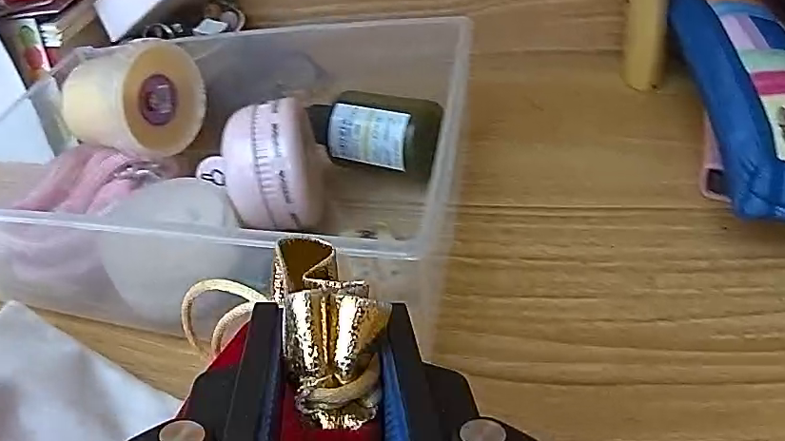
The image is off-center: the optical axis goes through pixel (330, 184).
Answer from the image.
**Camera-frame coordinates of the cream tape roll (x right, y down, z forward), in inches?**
(-3.9, -1.7, 11.9)

